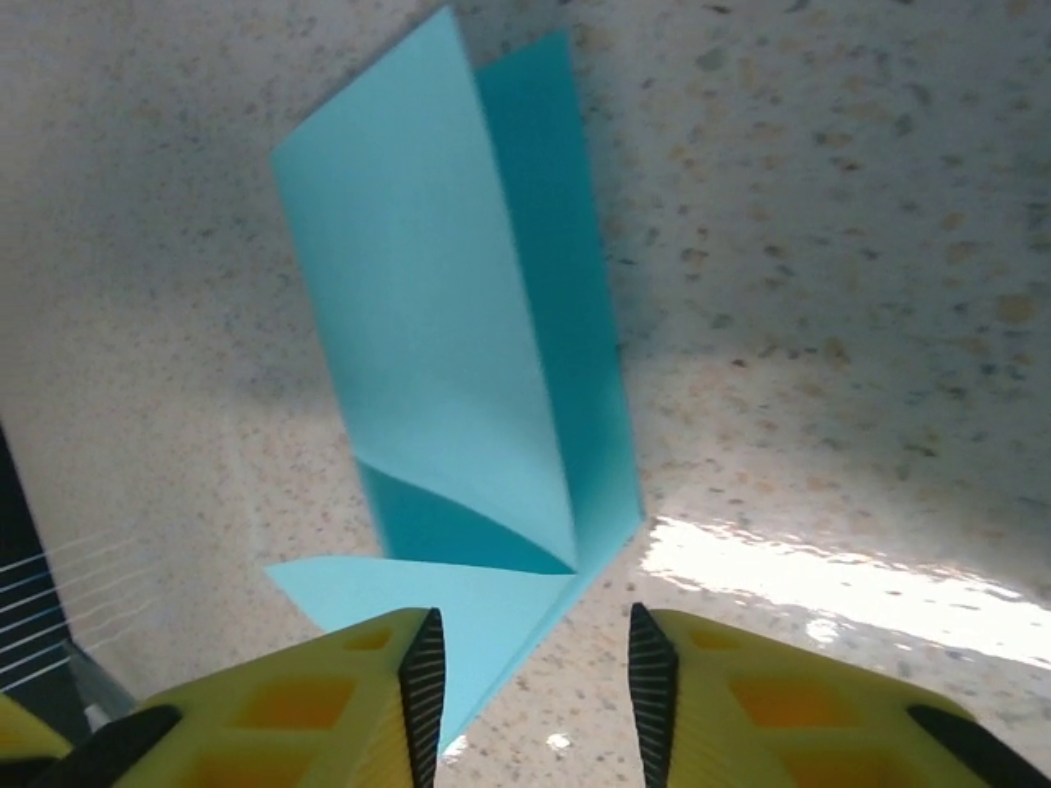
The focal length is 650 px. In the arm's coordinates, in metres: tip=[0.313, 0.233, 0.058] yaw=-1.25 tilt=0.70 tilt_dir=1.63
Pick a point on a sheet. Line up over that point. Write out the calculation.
Sheet: at (460, 361)
Where the gripper would land: (692, 514)
Error right in the picture ≈ -0.063 m
Error up in the picture ≈ 0.023 m
Picture right, in the arm's axes = (cos(yaw), sin(yaw)) = (cos(-1.25), sin(-1.25)) = (0.315, -0.949)
Picture up, in the arm's axes = (-sin(yaw), cos(yaw)) = (0.949, 0.315)
Move = error right · picture right + error up · picture up = -0.063 · (0.315, -0.949) + 0.023 · (0.949, 0.315) = (0.002, 0.067) m
New position = tip + move = (0.313, 0.233) + (0.002, 0.067) = (0.315, 0.300) m
Distance to move = √(0.002² + 0.067²) = 0.067 m
Lined up before the move (within 0.02 m)? 0.067 ≥ 0.02, so no
